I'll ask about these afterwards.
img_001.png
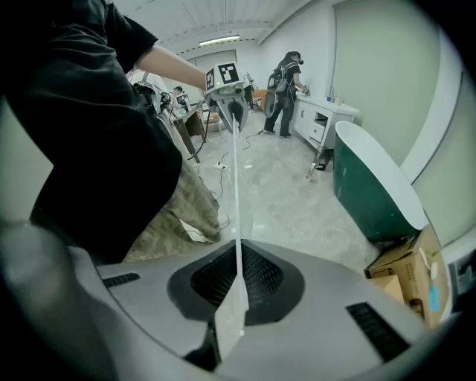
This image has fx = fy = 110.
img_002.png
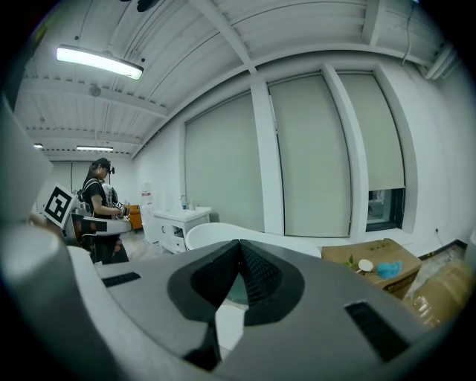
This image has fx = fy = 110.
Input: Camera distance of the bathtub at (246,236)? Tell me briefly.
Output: Depth: 130.0 centimeters.
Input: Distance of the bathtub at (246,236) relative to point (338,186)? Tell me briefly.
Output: The distance is about 122.5 centimeters.
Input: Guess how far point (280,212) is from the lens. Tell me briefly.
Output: I'd estimate 122.1 centimeters.
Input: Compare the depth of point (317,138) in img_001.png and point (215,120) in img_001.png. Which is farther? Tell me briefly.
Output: Point (215,120) in img_001.png, I'd say.
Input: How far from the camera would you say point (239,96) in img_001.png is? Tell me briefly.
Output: 26.3 centimeters, roughly.
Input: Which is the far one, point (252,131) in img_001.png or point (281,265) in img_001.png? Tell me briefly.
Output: That would be point (252,131) in img_001.png.
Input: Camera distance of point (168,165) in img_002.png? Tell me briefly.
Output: Maybe 204.7 centimeters.
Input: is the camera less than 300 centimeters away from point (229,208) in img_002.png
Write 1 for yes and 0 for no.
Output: 1
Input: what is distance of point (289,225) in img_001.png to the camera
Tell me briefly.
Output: Depth: 99.5 centimeters.
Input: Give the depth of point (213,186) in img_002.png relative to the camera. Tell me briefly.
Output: Point (213,186) in img_002.png sits about 175.3 centimeters away.
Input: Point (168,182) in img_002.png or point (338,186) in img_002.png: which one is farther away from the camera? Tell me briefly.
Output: Point (168,182) in img_002.png sits farther back.
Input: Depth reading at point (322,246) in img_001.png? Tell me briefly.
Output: It's roughly 81.0 centimeters from the lens.
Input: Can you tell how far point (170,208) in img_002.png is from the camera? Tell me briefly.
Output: Roughly 198.5 centimeters from the viewpoint.
